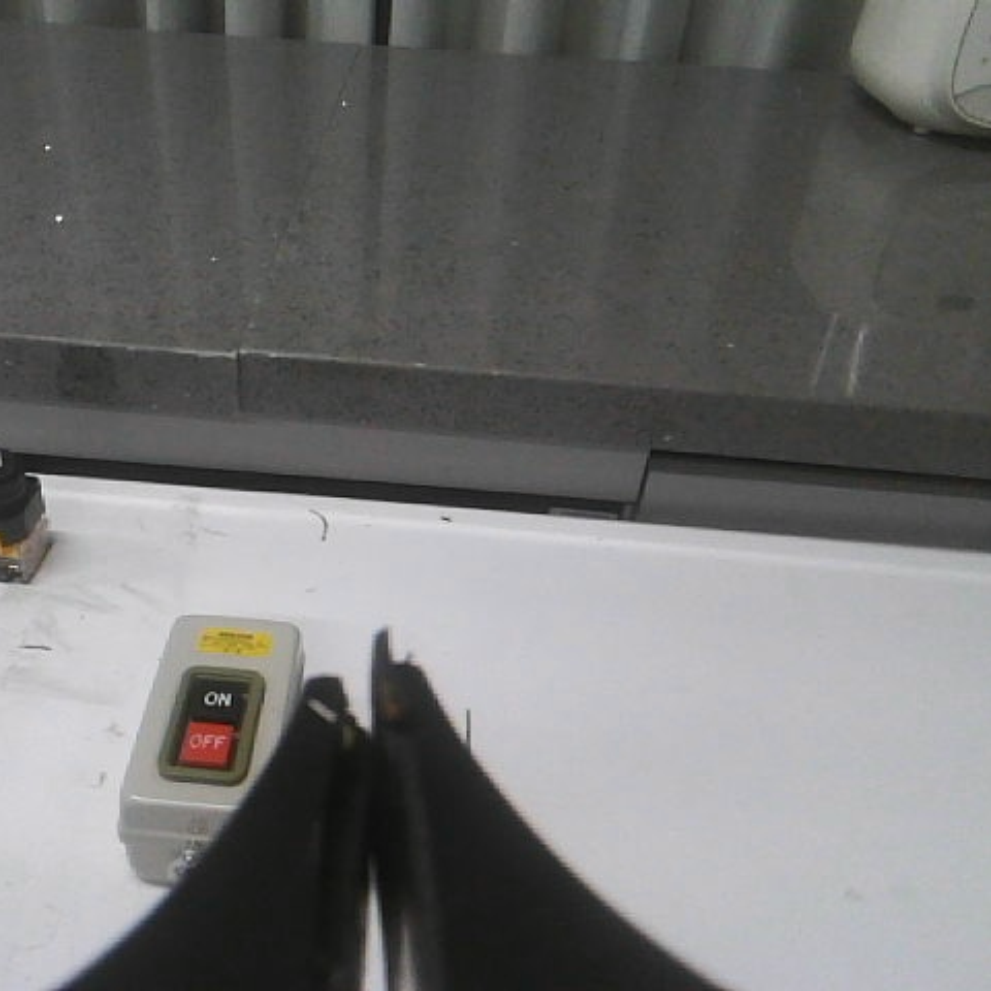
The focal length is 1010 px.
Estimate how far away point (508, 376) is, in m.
0.516
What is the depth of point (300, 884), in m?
0.071
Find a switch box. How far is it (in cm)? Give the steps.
Location: (224, 692)
Endpoints: (165, 882), (247, 620)
Size in pixels = √((247 - 165)² + (882 - 620)²) = 275 px
Real size ≈ 10.5 cm
Depth = focal length · real size / size in pixels = 1010 · 10.5 / 275 = 38.6 cm
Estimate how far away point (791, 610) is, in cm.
52.0
